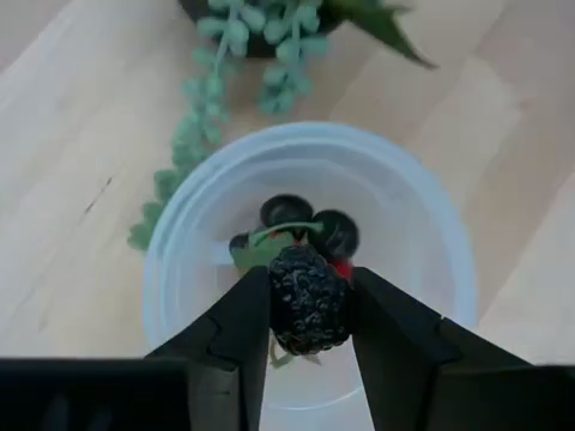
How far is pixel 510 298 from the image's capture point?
0.232m

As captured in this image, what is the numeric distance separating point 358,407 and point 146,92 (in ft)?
0.665

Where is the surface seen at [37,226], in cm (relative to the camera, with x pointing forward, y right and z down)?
(18.7, -12.5, 0.6)

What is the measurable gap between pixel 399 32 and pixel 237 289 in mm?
114

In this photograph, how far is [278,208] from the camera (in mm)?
172

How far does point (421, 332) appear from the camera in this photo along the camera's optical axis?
6.8 cm

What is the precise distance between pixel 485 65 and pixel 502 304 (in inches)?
5.65

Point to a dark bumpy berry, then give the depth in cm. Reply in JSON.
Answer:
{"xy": [307, 314], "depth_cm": 9.6}

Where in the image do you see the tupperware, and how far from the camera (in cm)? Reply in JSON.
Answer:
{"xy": [411, 216], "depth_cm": 15.3}

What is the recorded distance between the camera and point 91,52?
197 mm

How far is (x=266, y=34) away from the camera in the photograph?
5.98 inches

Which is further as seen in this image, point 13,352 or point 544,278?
point 544,278

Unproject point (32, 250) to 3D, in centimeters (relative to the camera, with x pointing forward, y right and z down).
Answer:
(18.6, -12.6, 1.7)

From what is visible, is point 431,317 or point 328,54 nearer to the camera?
point 431,317

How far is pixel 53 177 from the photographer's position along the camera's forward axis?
19.0 cm

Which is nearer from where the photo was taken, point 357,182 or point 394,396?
point 394,396

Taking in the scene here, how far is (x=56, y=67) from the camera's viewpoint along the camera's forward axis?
0.193m

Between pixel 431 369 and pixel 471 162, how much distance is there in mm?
202

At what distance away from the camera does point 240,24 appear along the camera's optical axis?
0.153 metres
